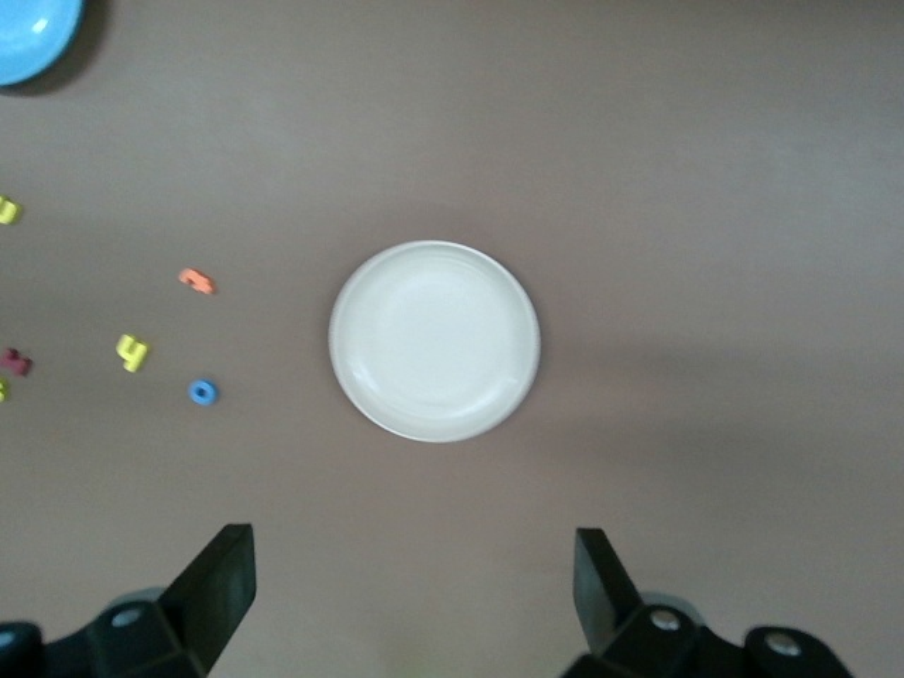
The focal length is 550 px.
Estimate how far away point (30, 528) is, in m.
0.616
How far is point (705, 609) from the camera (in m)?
0.607
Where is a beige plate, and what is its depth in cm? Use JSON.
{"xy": [434, 339], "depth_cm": 54.5}
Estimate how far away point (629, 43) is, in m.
0.486
